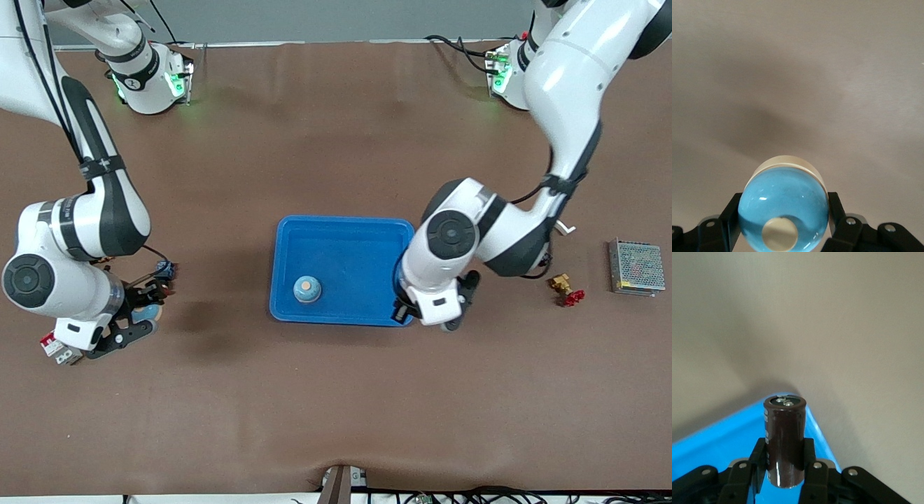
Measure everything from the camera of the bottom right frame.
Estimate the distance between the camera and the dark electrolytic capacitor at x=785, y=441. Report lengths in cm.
13.5 centimetres
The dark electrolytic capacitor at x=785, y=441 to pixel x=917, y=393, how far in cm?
22.5 centimetres
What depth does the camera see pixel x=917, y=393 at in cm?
27.8 centimetres
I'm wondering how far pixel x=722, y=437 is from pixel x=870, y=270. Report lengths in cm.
28.7 centimetres
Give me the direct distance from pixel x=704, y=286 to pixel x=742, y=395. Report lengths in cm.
14.2 centimetres
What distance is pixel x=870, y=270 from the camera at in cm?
24.9 centimetres
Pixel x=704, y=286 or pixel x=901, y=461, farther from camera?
pixel x=901, y=461
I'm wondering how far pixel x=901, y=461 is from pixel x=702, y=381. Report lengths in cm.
30.3 centimetres
